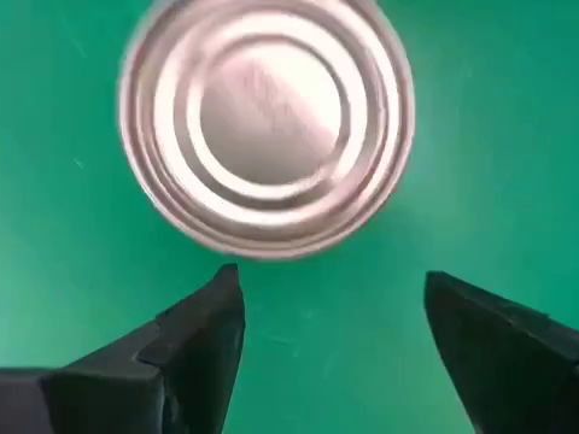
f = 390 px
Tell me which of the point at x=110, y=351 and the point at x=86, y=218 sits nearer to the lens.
The point at x=110, y=351
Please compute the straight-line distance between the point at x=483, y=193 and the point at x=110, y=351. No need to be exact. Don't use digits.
Fourteen centimetres
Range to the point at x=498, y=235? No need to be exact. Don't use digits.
Fifteen centimetres
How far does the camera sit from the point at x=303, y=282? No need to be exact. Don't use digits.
Fifteen centimetres
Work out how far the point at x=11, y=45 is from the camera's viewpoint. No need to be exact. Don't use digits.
Thirteen centimetres
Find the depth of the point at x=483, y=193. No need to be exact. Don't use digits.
Fifteen centimetres
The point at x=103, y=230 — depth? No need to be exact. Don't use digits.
Fourteen centimetres
